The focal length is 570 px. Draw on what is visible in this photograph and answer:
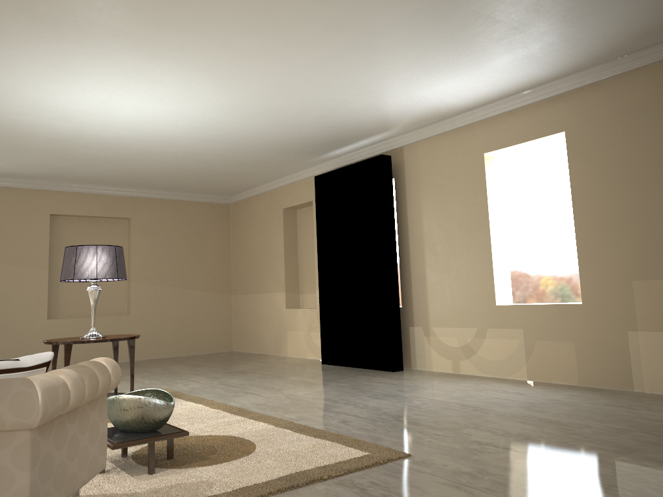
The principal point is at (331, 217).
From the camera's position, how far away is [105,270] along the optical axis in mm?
4214

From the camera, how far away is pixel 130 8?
125 inches

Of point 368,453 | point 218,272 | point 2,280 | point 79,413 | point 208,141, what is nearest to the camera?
point 79,413

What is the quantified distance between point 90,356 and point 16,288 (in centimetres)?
125

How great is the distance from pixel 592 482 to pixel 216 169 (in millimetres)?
5714

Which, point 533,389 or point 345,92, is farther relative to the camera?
point 345,92

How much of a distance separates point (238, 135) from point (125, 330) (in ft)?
11.8

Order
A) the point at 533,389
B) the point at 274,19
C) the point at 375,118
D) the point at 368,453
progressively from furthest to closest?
the point at 375,118 → the point at 533,389 → the point at 274,19 → the point at 368,453

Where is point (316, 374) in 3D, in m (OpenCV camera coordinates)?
(-0.15, 1.52, 5.57)

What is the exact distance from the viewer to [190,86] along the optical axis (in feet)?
14.3

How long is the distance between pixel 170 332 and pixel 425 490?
6.51 meters

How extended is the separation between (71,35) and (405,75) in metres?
2.29

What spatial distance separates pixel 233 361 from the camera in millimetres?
7106

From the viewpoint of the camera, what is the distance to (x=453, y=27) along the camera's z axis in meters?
3.57

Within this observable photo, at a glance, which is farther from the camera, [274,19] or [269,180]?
[269,180]

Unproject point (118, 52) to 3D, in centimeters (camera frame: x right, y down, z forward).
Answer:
(-139, -108, 373)

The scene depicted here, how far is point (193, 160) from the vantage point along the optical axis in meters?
6.63

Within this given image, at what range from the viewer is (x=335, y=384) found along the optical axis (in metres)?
4.89

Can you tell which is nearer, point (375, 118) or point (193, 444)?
point (193, 444)

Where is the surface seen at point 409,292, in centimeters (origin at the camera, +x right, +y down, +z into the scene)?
(78, 75, 575)

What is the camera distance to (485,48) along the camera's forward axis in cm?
389

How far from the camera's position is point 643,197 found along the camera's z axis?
157 inches

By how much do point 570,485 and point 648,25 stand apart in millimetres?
2913
